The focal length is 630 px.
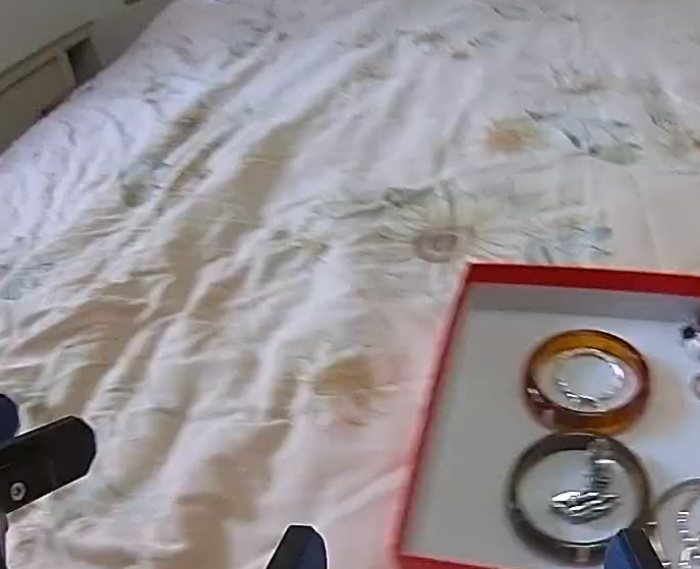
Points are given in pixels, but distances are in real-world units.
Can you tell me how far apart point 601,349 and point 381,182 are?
305 millimetres

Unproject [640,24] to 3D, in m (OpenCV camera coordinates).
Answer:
(0.493, -0.488, 0.979)

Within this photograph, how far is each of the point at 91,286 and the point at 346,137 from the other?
1.083 feet

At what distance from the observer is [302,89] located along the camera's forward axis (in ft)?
2.977

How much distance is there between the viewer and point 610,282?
37.0 cm

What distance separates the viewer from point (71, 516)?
0.362 m

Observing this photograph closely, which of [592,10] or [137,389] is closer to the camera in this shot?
[137,389]

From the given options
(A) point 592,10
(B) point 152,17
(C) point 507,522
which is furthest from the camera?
(B) point 152,17

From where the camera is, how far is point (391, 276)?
0.470 m

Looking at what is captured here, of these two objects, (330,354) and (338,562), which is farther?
(330,354)

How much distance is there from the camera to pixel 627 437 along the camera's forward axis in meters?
0.313

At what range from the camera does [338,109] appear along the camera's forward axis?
78.5 centimetres

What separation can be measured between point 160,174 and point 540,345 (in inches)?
22.17

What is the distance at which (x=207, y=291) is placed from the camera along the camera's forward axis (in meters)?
0.524

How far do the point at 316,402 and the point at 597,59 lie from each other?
0.697 metres

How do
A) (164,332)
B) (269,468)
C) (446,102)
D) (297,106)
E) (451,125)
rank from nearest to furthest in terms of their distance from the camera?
(269,468)
(164,332)
(451,125)
(446,102)
(297,106)

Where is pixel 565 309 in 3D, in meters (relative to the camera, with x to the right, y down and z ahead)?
(0.139, 0.015, 0.391)

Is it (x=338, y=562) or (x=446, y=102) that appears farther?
(x=446, y=102)

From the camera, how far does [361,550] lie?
0.988 ft

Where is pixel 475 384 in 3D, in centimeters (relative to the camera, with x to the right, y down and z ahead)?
(7.5, 5.9, 36.6)

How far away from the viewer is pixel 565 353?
367mm

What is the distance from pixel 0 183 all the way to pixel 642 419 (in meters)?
1.103

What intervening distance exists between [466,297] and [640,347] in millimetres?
116
